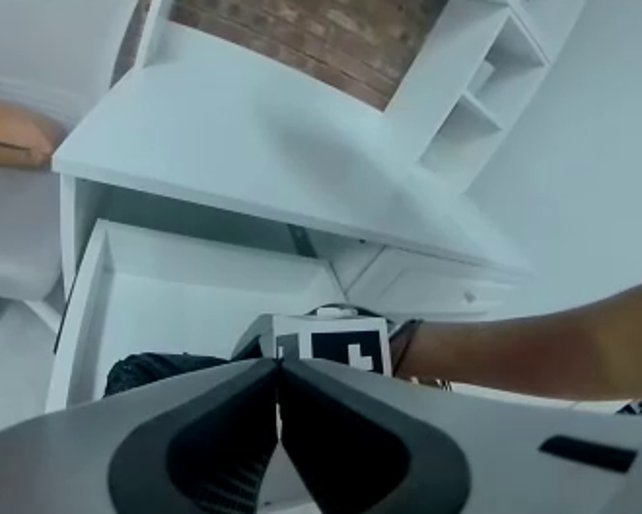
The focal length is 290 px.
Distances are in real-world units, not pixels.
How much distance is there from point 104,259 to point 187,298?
4.95 inches

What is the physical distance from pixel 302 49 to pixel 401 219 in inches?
24.73

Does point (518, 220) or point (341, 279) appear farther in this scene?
point (518, 220)

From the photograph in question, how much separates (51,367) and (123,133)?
0.774 meters

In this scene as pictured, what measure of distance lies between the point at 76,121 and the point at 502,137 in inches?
47.79

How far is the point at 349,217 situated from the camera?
35.2cm

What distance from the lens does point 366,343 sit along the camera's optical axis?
0.194 m

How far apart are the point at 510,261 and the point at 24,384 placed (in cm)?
124.9

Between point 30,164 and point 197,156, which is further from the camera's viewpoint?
point 30,164

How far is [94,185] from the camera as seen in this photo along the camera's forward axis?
27.2cm

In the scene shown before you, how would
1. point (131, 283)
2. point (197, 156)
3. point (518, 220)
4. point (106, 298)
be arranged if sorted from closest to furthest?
point (197, 156)
point (106, 298)
point (131, 283)
point (518, 220)

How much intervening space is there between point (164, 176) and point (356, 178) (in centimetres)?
32.1

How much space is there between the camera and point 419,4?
0.723 m

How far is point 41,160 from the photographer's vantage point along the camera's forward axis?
442 millimetres

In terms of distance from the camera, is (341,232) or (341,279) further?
(341,279)

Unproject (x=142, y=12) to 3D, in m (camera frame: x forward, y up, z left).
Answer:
(0.488, 0.591, 0.421)

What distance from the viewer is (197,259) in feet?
1.224

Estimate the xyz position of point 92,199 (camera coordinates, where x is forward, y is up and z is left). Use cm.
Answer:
(27.8, 6.2, 26.5)

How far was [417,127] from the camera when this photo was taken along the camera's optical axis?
0.768m

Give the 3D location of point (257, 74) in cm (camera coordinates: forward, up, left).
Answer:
(65.0, 46.3, 15.3)

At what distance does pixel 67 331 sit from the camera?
203mm

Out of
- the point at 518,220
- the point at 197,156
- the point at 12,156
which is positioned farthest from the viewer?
the point at 518,220

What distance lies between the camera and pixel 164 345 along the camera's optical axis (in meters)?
0.329
